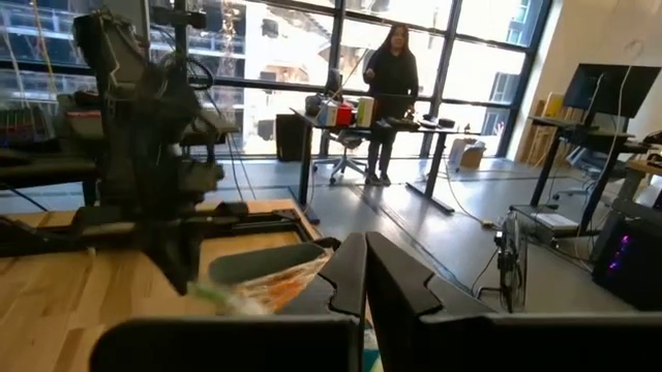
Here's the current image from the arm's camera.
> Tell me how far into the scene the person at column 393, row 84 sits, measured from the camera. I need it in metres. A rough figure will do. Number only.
3.0
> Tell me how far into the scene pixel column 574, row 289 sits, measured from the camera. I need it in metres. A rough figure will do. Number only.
2.3
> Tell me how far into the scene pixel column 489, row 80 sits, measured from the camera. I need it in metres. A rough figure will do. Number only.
4.8
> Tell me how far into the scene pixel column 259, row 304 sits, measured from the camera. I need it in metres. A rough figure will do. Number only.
0.5
